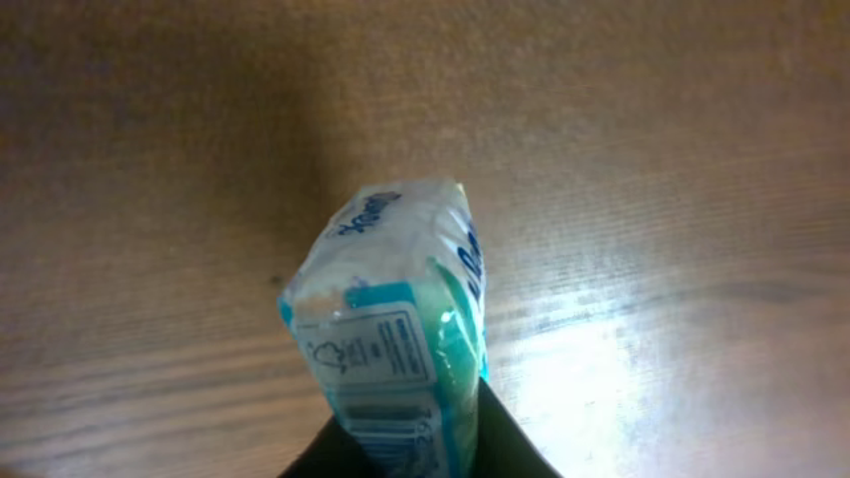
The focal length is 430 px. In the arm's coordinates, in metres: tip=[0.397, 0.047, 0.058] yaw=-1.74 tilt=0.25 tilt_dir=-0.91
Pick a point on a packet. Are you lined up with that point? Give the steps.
Packet: at (381, 299)
Spot straight below the gripper: (390, 289)
Error right in the picture ≈ -0.010 m
Error up in the picture ≈ 0.036 m (as if seen from straight overhead; perspective puts the point's pixel below the landing spot)
Picture right, in the arm's axes = (cos(yaw), sin(yaw)) = (cos(-1.74), sin(-1.74)) = (-0.168, -0.986)
Picture up, in the arm's axes = (-sin(yaw), cos(yaw)) = (0.986, -0.168)
Move = error right × picture right + error up × picture up = -0.010 × (-0.168, -0.986) + 0.036 × (0.986, -0.168) = (0.037, 0.004) m
Target = tip + move = (0.397, 0.047) + (0.037, 0.004) = (0.434, 0.051) m
Distance to move = √(0.037² + 0.004²) = 0.037 m
Lined up (within 0.02 m)? 0.037 ≥ 0.02, so no
